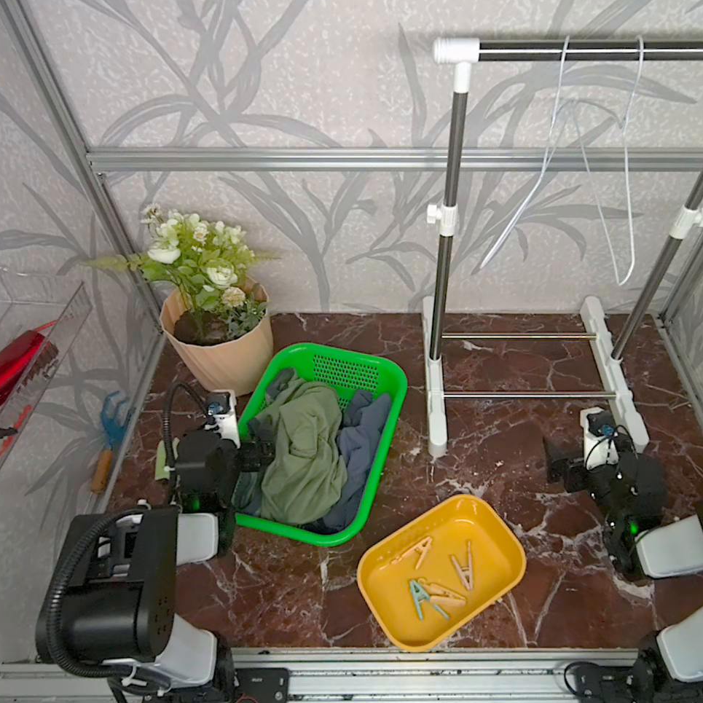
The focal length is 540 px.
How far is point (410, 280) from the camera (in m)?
1.21
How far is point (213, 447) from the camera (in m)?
0.73
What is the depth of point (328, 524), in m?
0.90
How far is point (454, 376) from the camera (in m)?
1.12
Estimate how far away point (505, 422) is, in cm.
105.0
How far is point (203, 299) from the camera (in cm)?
96.8
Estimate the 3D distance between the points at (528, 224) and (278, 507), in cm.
73.1
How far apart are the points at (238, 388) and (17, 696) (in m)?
0.56
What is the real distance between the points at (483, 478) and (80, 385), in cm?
75.9
